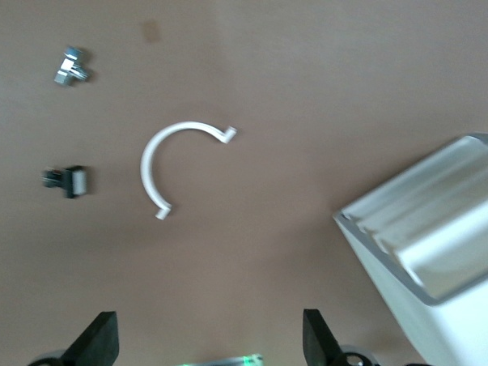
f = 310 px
**Question:** How far does the camera sit from the white curved plastic strip?
**Answer:** Around 20.3 inches

